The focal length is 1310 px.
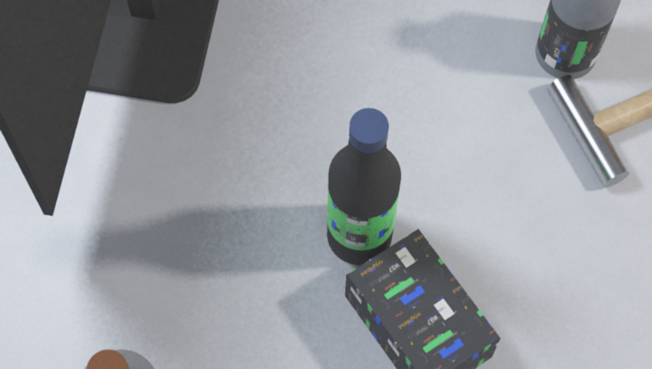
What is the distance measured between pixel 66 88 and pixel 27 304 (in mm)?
210

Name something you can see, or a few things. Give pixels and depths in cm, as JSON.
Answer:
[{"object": "box", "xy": [419, 309], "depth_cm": 111.4}]

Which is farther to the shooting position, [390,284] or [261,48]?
[261,48]

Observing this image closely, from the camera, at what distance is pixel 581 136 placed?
4.010 feet

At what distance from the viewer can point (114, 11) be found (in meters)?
1.283

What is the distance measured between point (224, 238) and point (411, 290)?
189mm

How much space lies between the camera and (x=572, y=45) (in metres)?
1.209

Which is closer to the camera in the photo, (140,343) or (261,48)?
(140,343)

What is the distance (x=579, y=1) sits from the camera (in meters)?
1.157

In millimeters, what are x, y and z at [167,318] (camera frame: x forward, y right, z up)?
(1172, -141, -120)

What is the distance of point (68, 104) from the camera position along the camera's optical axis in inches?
43.57

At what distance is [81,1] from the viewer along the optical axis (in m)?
1.099

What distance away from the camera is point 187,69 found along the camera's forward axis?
1.259 metres

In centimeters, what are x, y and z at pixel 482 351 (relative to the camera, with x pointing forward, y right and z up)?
(110.5, 13.2, -14.1)

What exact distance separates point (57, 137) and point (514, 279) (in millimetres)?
424

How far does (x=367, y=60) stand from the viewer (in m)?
1.275

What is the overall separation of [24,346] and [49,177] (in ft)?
0.562
